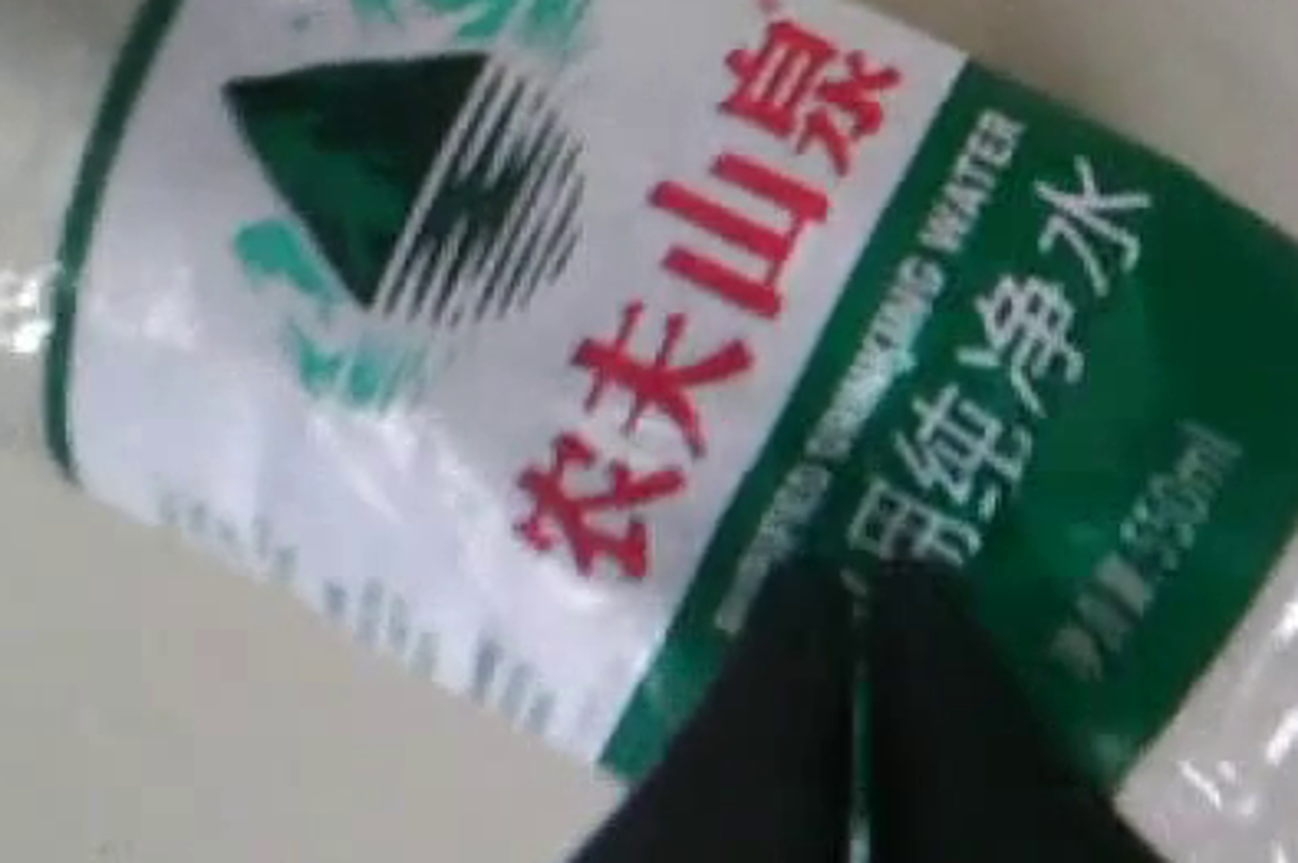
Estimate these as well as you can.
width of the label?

Maybe 6 cm.

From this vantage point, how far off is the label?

The label sits about 11 cm away.

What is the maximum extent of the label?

Roughly 9 cm.

